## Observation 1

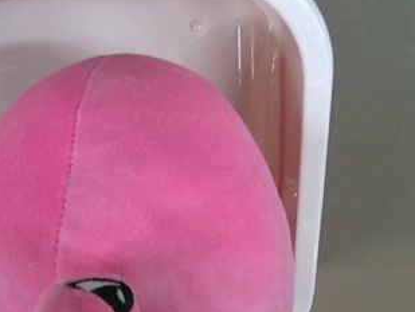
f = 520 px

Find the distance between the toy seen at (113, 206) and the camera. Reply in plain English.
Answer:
165 millimetres.
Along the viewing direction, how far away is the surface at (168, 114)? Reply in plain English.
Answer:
Looks like 190 millimetres.
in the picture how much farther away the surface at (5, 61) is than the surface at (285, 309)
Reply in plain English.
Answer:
191 millimetres farther.
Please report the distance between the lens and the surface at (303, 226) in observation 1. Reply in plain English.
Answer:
Maybe 268 millimetres.
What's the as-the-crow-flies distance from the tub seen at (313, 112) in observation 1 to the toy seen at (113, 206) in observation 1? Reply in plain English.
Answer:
Close to 113 millimetres.
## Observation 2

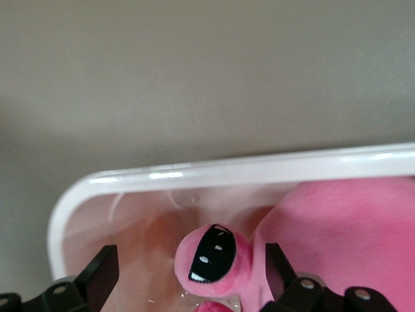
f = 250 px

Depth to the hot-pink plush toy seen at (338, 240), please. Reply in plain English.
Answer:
Estimated at 179 millimetres.
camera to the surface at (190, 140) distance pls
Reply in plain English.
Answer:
Maybe 290 millimetres.
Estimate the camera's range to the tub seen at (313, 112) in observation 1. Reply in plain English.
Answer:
Roughly 241 millimetres from the viewpoint.
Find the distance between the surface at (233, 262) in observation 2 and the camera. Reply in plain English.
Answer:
177 millimetres from the camera.
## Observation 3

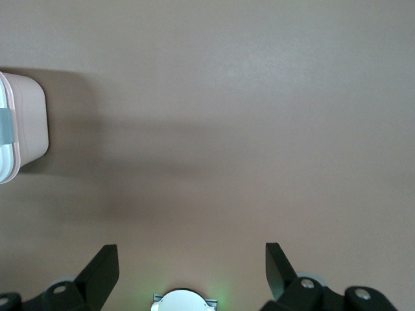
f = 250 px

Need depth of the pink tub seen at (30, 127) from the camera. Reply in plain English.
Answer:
The depth is 529 millimetres.
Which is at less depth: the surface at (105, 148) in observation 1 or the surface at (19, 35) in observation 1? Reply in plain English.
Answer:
That would be the surface at (105, 148) in observation 1.
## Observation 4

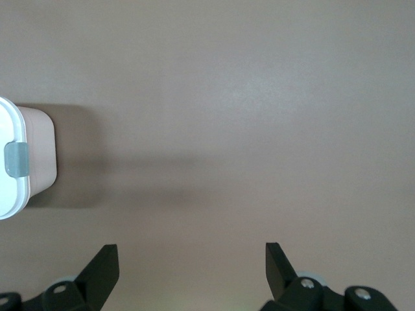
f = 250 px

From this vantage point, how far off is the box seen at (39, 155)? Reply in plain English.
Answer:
Close to 530 millimetres.
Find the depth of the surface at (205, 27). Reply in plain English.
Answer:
It's about 560 millimetres away.
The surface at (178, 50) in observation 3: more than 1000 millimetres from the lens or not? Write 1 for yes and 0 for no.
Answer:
0
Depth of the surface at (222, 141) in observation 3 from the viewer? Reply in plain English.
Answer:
It's about 603 millimetres away.
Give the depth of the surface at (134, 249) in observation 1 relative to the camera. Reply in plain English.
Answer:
About 158 millimetres from the camera.
